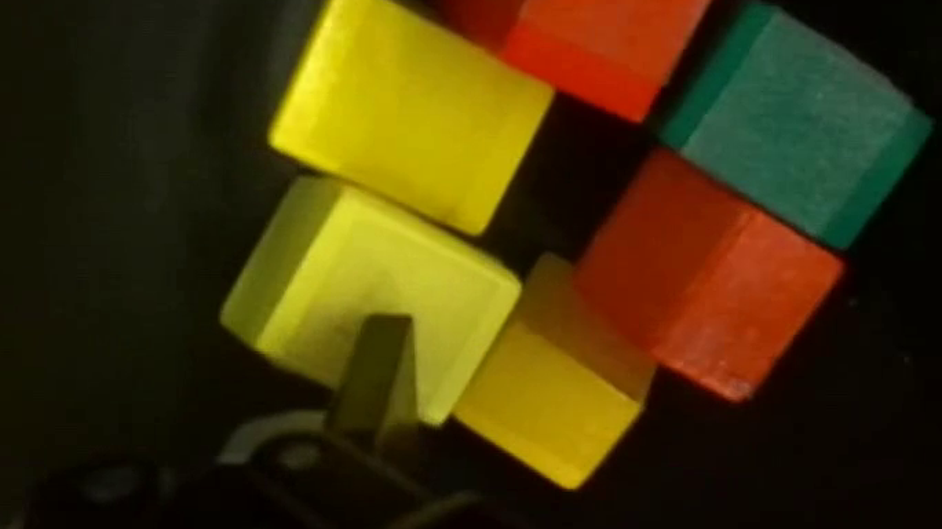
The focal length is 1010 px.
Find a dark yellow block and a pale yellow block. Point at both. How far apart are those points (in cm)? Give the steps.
Dark yellow block: at (540, 402), depth ~ 16.5 cm
Pale yellow block: at (437, 278), depth ~ 15.3 cm
Difference across the image ~ 2.6 cm
Depth difference = 16.5 - 15.3 = 1.2 cm
Distance = sqrt(difference across the image**2 + depth difference**2) = sqrt(2.6**2 + 1.2**2) = 2.9 cm
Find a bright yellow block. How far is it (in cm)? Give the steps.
Location: (412, 101)
Edges: (301, 58), (515, 170)
Size in the image = sqrt((515 - 301)**2 + (170 - 58)**2) = 242 px
Real size ~ 3.6 cm
Depth = focal length * real size / size in the image = 1010 * 3.6 / 242 = 15.0 cm
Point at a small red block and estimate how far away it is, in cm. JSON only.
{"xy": [742, 299], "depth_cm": 15.3}
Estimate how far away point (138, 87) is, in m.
0.15
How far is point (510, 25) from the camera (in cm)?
13.7
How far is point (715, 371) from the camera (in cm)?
15.7
